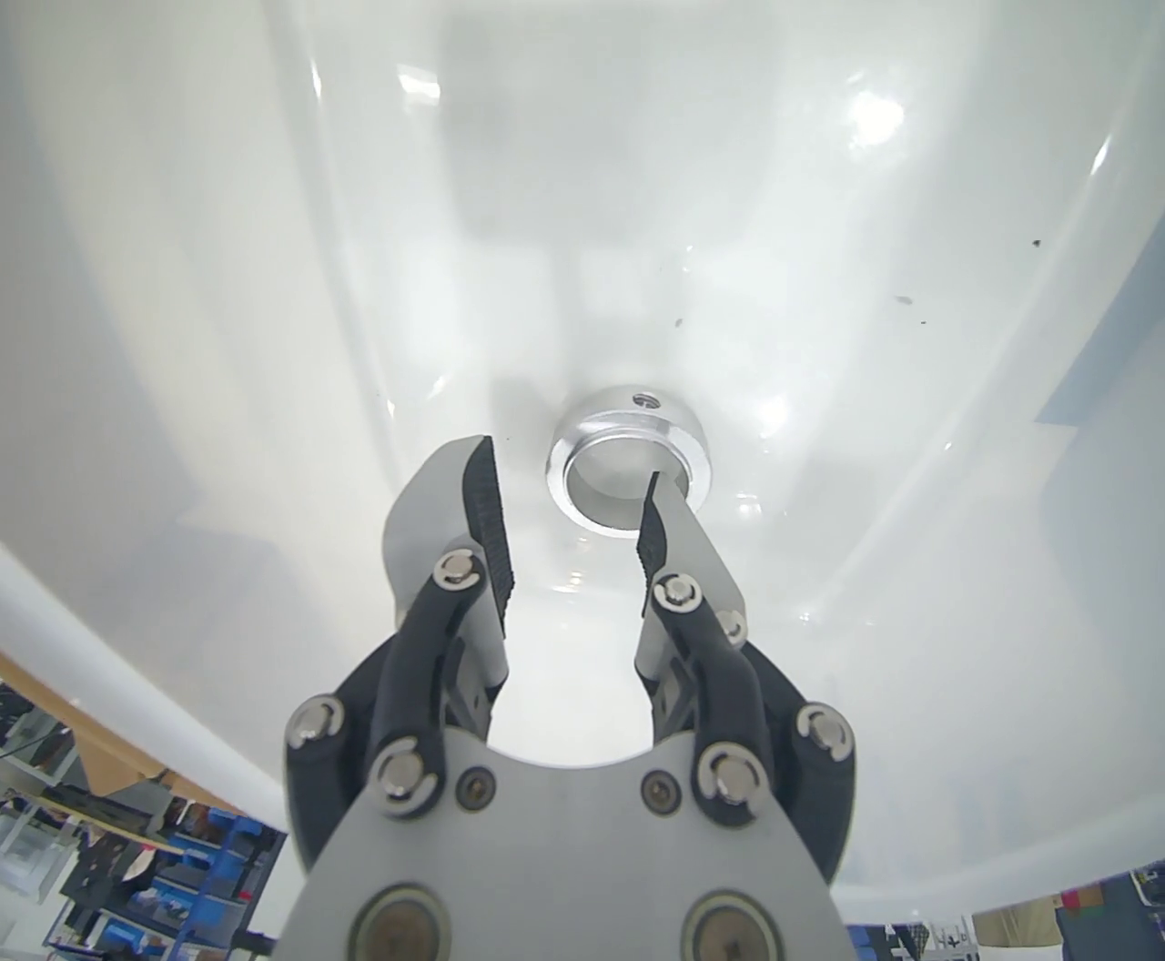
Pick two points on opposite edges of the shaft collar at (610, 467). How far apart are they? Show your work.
Actual span ~ 5.0 cm
Opposite edges: (550, 494), (701, 427)
Apparent span = sqrt((701 - 550)**2 + (494 - 427)**2) = 165 px
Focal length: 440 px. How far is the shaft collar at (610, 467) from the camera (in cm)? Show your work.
Depth = focal length * actual span / apparent span = 440 * 5.0 / 165 = 13.3 cm
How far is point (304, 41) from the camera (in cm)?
8.5
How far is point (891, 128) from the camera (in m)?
0.082
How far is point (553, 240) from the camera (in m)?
0.105
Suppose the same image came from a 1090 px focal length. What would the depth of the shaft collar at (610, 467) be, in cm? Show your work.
Depth = focal length * actual span / apparent span = 1090 * 5.0 / 165 = 33.0 cm
